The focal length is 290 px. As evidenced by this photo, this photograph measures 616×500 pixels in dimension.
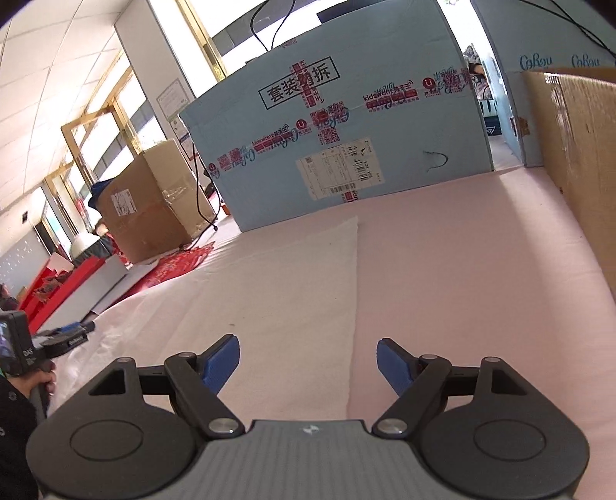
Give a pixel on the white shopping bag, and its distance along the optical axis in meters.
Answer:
(269, 292), 0.321 meters

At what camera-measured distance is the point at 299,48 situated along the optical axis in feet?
1.05

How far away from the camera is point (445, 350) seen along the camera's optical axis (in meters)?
0.16

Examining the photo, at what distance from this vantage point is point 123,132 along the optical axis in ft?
8.49

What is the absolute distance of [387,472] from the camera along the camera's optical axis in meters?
0.04

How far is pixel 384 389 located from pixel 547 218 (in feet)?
0.76

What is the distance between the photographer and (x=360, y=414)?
0.508 ft

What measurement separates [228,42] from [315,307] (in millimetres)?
2771

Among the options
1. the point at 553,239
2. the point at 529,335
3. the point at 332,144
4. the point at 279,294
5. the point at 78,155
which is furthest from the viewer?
the point at 78,155

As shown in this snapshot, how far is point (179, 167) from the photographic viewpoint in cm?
69.3

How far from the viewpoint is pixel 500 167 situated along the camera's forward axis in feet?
1.10

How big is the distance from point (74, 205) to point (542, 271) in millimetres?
5119

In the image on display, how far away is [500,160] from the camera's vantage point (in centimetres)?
35.3

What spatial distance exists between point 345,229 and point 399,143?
14.9cm

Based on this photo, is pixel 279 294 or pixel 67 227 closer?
pixel 279 294

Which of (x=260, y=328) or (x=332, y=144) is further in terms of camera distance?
(x=332, y=144)

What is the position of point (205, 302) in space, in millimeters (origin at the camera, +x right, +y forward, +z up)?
(-141, 373, -39)

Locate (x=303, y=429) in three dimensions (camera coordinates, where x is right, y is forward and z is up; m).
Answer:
(-0.001, 0.056, -0.034)

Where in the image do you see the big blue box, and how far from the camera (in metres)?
[346,134], 0.385 metres
